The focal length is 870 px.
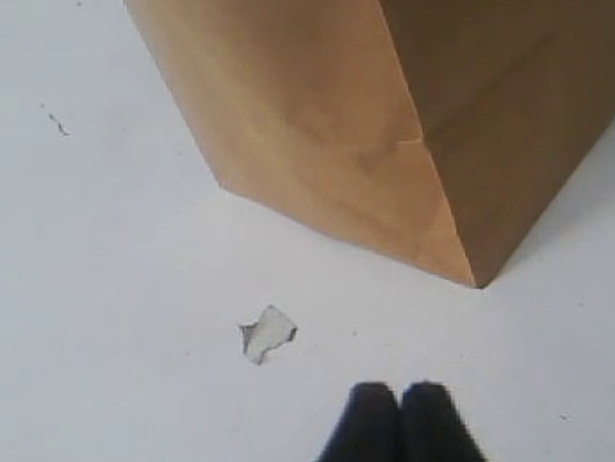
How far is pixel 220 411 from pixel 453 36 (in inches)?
5.75

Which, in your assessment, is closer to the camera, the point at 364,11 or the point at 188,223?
the point at 364,11

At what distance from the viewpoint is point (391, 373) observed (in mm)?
290

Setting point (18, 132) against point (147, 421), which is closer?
point (147, 421)

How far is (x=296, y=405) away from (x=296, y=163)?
8.5 cm

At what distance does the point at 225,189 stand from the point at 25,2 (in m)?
0.292

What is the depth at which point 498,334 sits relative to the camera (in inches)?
11.33

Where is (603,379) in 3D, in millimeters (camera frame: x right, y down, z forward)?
(91, 45, 264)

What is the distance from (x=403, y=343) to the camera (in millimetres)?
297

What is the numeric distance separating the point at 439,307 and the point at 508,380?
1.58 inches

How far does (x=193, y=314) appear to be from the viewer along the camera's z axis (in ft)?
1.112

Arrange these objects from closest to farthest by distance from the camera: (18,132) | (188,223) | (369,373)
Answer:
(369,373) < (188,223) < (18,132)

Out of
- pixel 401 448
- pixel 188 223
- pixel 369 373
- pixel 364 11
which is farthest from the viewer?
pixel 188 223

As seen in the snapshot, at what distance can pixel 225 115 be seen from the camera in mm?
326

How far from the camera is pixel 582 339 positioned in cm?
27.6

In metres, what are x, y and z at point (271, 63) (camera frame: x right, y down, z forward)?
(-0.011, -0.053, 0.278)

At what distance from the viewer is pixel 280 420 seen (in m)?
0.291

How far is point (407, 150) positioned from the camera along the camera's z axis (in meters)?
0.267

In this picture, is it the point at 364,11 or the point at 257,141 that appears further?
the point at 257,141

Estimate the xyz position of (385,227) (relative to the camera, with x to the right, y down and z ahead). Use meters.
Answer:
(0.028, -0.001, 0.307)

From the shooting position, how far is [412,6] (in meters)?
0.237

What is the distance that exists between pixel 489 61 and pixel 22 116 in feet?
0.992

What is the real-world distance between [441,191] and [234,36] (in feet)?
0.268
